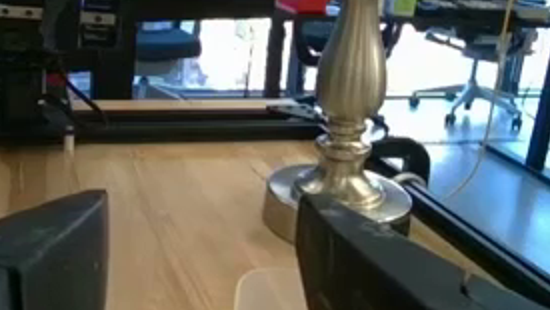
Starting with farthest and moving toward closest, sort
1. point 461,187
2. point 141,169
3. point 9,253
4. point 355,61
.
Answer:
point 461,187 > point 141,169 > point 355,61 > point 9,253

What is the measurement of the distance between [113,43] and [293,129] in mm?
304

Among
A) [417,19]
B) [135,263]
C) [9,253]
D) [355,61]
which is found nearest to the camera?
[9,253]

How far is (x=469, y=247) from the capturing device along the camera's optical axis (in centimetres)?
58.0

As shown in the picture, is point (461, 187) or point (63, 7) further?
point (461, 187)

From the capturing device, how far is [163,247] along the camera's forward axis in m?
0.524

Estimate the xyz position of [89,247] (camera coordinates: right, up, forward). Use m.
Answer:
(-0.026, -0.013, 0.089)

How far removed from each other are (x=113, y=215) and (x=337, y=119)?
209 mm

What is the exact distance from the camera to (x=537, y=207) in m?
3.088

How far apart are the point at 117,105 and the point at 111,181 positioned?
0.247 meters

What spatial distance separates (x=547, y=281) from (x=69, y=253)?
19.71 inches

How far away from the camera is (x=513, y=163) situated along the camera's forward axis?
3.601 meters

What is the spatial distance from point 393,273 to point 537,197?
334.4 cm

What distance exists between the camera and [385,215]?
0.559m

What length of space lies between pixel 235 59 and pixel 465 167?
1303 mm

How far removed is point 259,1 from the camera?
1185 millimetres

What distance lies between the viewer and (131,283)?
18.36 inches

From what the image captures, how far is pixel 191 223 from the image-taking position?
1.871ft

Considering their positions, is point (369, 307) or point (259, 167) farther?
point (259, 167)

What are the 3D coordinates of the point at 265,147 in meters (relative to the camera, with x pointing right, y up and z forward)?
(-0.015, 0.010, 0.784)

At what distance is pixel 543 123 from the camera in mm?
3437

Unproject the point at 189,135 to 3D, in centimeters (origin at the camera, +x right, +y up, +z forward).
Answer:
(-10.4, 2.4, 77.5)

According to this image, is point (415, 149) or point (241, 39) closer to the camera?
point (415, 149)
